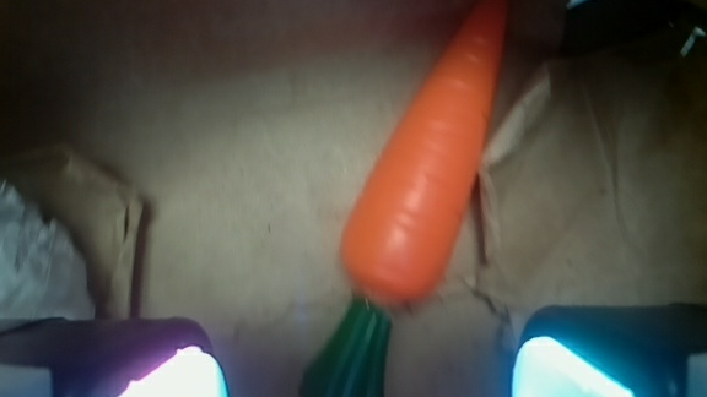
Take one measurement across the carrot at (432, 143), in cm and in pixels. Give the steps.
Actual size: about 2.4 cm
Opposite edges: (397, 128), (479, 164)
Apparent size = sqrt((479 - 397)^2 + (164 - 128)^2) = 90 px
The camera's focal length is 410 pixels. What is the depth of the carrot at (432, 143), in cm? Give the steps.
Distance from the camera = focal length * actual size / apparent size = 410 * 2.4 / 90 = 10.9 cm
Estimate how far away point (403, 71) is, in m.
0.125
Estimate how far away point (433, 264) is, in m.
0.103
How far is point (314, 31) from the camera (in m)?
0.118
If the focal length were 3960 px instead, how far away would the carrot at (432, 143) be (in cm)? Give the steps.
Distance from the camera = focal length * actual size / apparent size = 3960 * 2.4 / 90 = 105.6 cm
